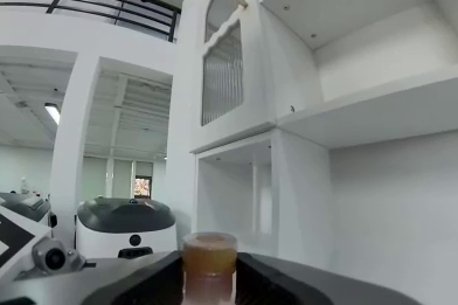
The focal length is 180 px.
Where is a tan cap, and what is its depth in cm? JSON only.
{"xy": [209, 257], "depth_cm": 9.0}
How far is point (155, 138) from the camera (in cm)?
411.9
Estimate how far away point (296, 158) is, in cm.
30.1
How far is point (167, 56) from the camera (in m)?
1.686
